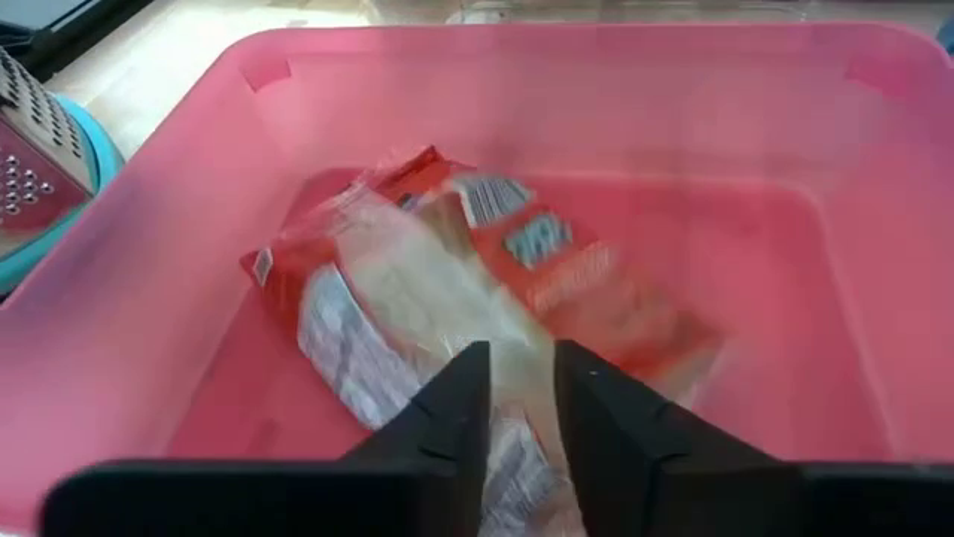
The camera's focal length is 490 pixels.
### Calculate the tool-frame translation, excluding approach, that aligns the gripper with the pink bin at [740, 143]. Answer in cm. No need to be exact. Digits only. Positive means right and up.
[9, 4]

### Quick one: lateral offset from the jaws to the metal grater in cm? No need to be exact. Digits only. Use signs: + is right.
-19

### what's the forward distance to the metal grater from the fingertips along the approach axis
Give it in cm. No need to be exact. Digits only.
10

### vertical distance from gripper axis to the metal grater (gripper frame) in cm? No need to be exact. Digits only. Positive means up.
2

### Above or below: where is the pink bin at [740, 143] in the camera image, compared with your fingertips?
above

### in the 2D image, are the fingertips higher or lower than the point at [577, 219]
lower

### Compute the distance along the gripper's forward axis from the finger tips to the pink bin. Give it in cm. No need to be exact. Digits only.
10

